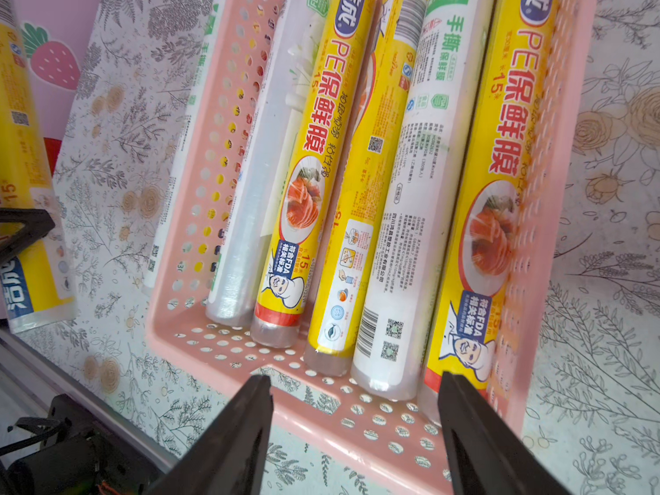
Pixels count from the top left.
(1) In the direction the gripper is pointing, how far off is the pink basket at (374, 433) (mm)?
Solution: approx. 43 millimeters
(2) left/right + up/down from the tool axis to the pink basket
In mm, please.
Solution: 12 millimeters to the right / 91 millimeters down
